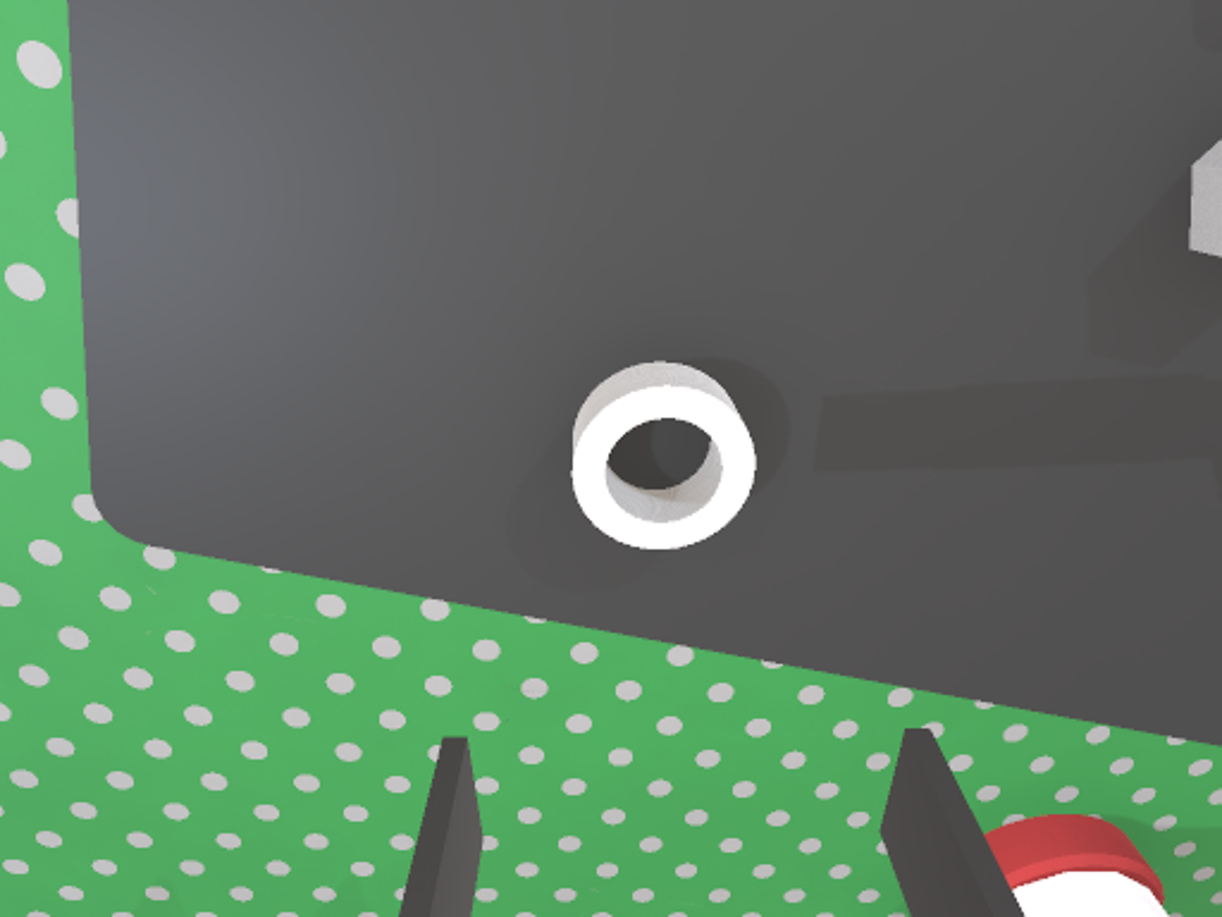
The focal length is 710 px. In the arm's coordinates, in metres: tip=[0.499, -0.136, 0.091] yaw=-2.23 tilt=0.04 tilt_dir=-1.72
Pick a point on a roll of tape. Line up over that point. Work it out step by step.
Roll of tape: pixel (679, 502)
Going straight down, the gripper lands at: (630, 451)
Gap right in the picture ≈ 0.013 m
Gap up in the picture ≈ -0.012 m
Picture right, in the arm's axes = (cos(yaw), sin(yaw)) = (cos(-2.23), sin(-2.23)) = (-0.612, -0.790)
Picture up, in the arm's axes = (-sin(yaw), cos(yaw)) = (0.790, -0.612)
Move = gap right × picture right + gap up × picture up = 0.013 × (-0.612, -0.790) + (-0.012) × (0.790, -0.612) = (-0.017, -0.003) m
New position = tip + move = (0.499, -0.136) + (-0.017, -0.003) = (0.482, -0.139) m
Length of the move = √((-0.017)² + (-0.003)²) = 0.017 m
Already lined up (within 0.02 m)? 0.017 < 0.02, so yes
